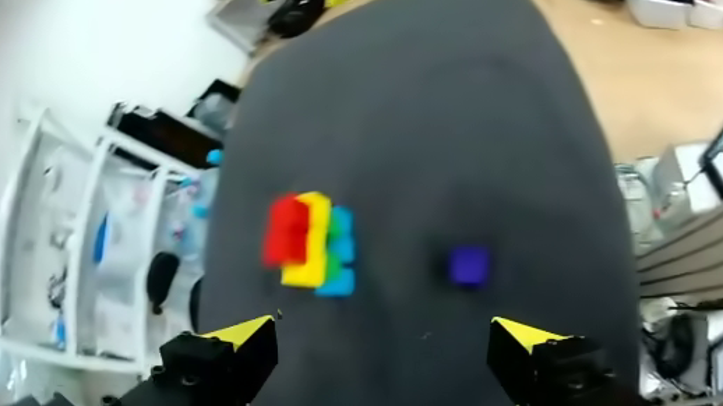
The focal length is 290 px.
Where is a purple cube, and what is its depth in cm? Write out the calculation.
Pixel: (471, 260)
Edges: (469, 246), (469, 285)
Size in pixels = 285 − 246 = 39 px
Actual size ≈ 3.6 cm
Distance = focal length × actual size ÷ size in pixels = 290 × 3.6 ÷ 39 = 26.8 cm
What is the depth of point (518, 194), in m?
0.28
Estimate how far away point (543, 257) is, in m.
0.25
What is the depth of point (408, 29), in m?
0.44
